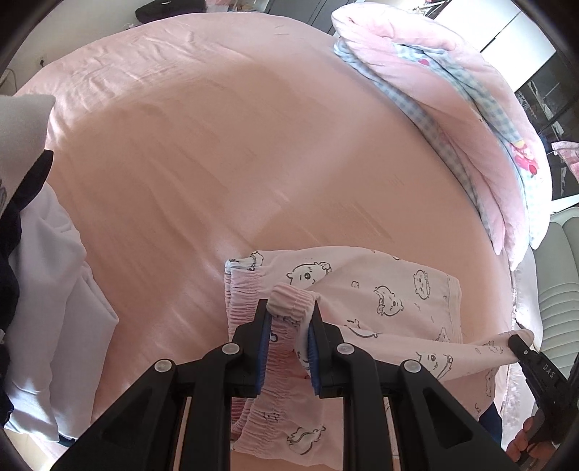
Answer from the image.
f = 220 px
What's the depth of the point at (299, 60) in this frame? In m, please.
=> about 0.404 meters
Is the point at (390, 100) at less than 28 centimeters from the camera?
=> no
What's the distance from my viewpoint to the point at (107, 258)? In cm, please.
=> about 14.2 centimeters
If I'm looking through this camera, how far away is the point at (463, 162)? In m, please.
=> about 0.425 meters
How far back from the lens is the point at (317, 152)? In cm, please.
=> about 27.6 centimeters
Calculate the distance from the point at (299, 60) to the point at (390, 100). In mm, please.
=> about 309 millimeters
